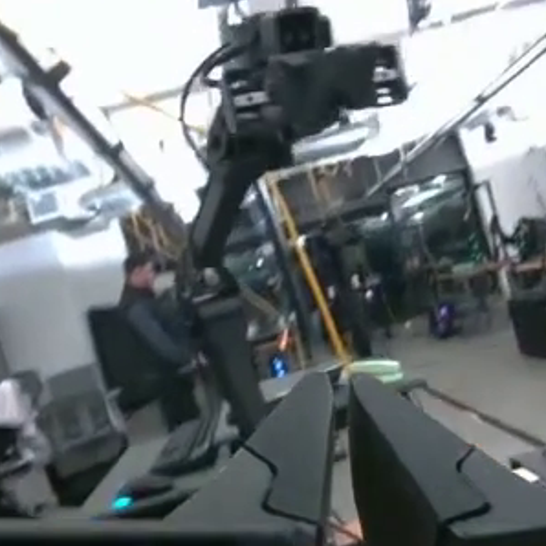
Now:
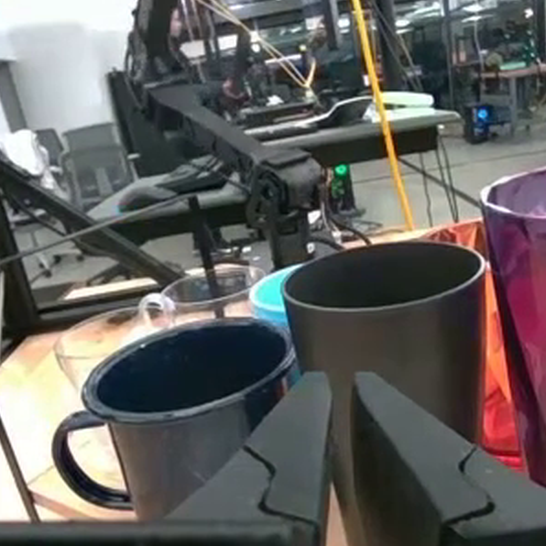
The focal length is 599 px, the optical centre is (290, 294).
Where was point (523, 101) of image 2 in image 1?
[478, 295]
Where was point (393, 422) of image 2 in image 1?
on the gripper
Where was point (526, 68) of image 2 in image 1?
[475, 269]
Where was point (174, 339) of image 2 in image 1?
out of view
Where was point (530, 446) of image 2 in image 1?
out of view
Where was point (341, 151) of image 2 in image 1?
hidden
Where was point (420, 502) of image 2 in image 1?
on the gripper
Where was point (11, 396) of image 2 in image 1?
out of view
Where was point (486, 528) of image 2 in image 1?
on the gripper
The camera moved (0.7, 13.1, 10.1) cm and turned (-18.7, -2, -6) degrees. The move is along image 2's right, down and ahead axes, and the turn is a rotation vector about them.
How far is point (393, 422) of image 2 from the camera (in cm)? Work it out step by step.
Match in image 1: it moves with the camera, so can't triangulate
Estimated depth ≈ 8.5 cm
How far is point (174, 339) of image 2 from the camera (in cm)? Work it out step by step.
Match in image 1: out of view, so can't triangulate
Estimated depth ≈ 32.7 cm
